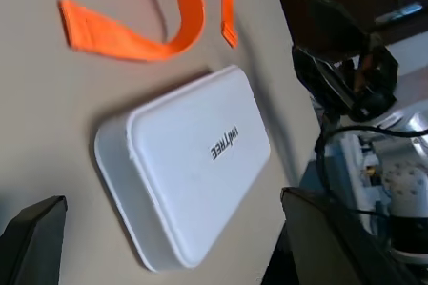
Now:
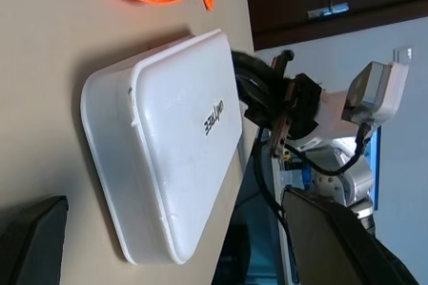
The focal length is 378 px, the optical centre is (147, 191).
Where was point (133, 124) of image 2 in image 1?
[130, 158]
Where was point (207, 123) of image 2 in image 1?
[215, 149]
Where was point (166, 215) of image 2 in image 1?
[166, 224]
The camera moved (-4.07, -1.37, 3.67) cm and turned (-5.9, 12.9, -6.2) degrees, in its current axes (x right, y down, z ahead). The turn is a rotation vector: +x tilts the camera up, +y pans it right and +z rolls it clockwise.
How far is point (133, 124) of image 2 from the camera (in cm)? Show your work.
Match in image 1: (130, 158)
Lens distortion: small
Without the rotation = (130, 158) rotated by (5.9, -12.9, 6.2) degrees = (48, 110)
Disparity in x = 48 - 133 = -85 px
Pixels from centre = 48 - 147 = -99 px
Depth = (focal length * move right - pixels from centre * move ahead) / disparity = (378 * (-4.07) - (-99) * 3.67) / (-85) = (-1538.46 - (-363.33)) / (-85) = -1175.13 / (-85) = 13.8 cm
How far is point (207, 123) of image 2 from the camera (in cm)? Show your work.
Match in image 1: (215, 149)
Lens distortion: small
Without the rotation = (215, 149) rotated by (5.9, -12.9, 6.2) degrees = (136, 113)
Disparity in x = 136 - 207 = -71 px
Pixels from centre = 136 - 147 = -11 px
Depth = (focal length * move right - pixels from centre * move ahead) / disparity = (378 * (-4.07) - (-11) * 3.67) / (-71) = (-1538.46 - (-40.37)) / (-71) = -1498.09 / (-71) = 21.1 cm
